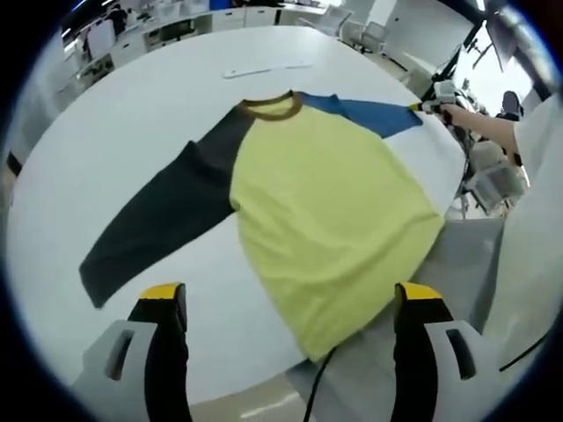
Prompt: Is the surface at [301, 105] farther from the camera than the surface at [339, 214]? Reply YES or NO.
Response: YES

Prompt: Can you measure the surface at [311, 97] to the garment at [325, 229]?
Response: Best guess: 31.0 centimeters.

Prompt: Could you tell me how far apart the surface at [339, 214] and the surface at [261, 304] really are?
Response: 16.6 centimeters

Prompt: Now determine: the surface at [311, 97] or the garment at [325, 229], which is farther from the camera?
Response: The surface at [311, 97] is more distant.

